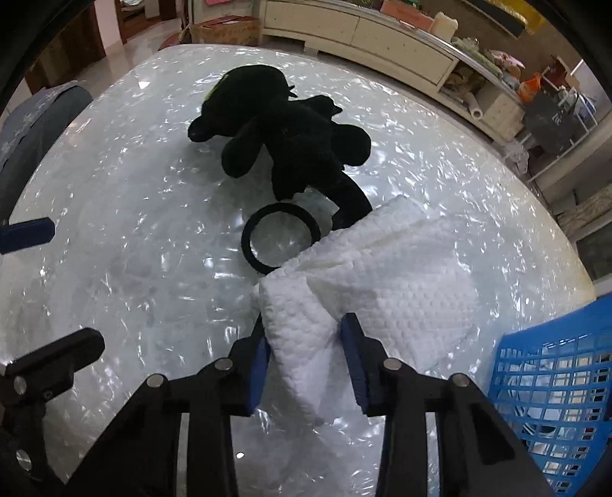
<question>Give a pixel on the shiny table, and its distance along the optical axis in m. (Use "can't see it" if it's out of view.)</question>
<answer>(134, 229), 0.13 meters</answer>
